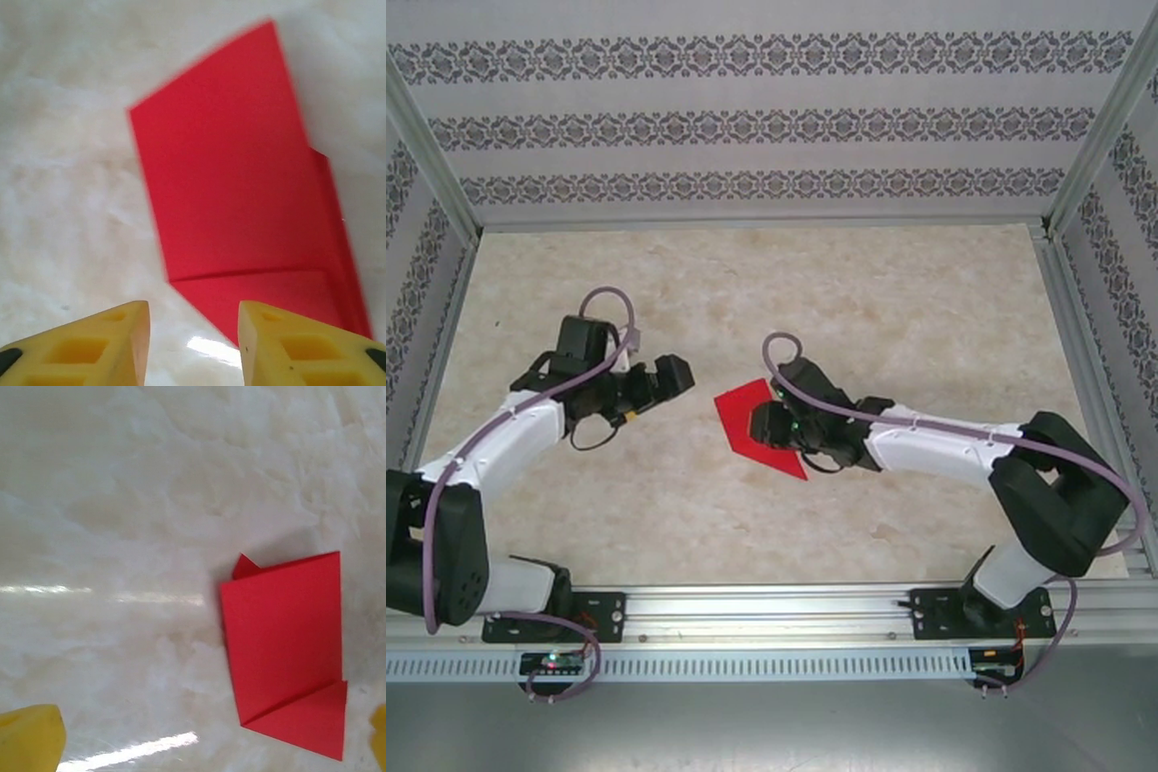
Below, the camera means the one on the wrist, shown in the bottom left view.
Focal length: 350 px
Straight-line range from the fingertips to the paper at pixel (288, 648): 14.6 centimeters.
